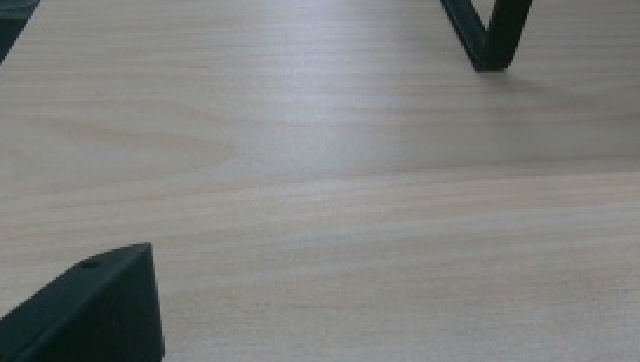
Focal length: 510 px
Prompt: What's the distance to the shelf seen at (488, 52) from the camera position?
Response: 7.7 in

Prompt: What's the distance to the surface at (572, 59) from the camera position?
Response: 8.2 in

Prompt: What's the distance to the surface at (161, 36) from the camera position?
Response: 8.4 in

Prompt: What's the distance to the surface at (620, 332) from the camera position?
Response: 4.8 in

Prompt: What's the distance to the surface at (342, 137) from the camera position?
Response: 6.8 in

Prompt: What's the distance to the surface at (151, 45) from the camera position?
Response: 8.2 in

